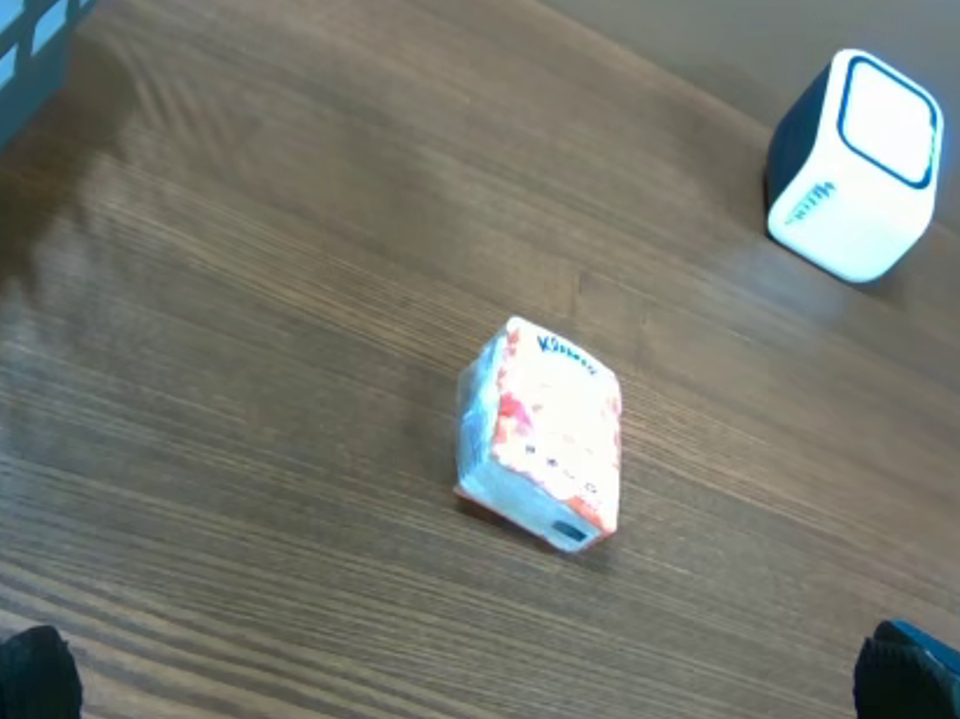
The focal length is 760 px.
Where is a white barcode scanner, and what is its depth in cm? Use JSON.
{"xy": [856, 143], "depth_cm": 45.0}
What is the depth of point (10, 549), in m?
0.20
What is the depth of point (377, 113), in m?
0.38
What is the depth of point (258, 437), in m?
0.25
